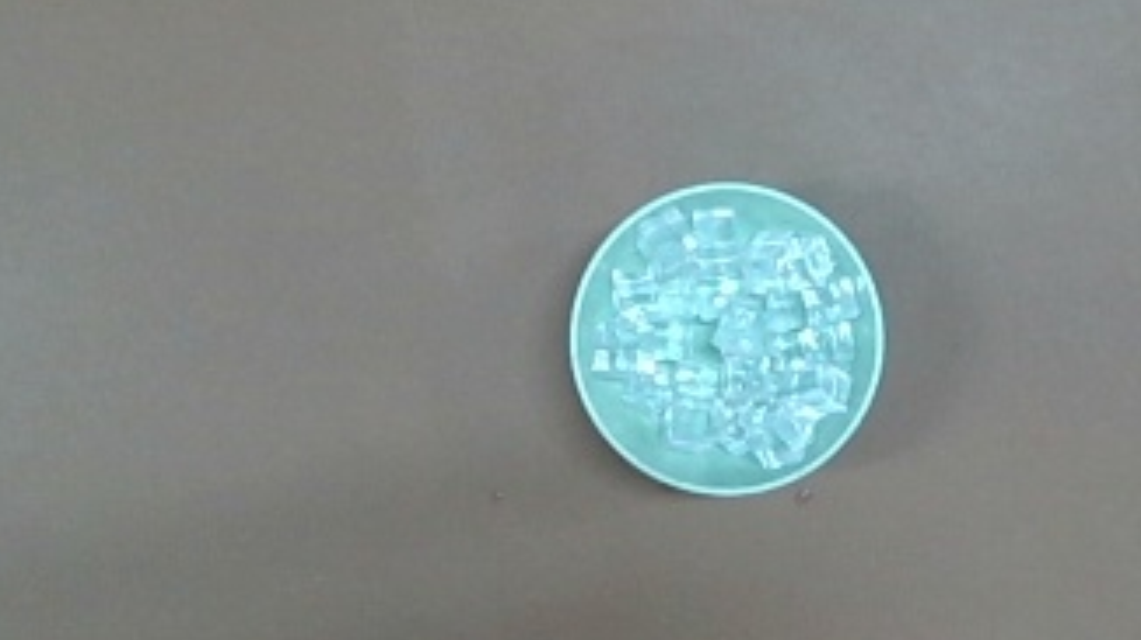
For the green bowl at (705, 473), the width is 14 centimeters.
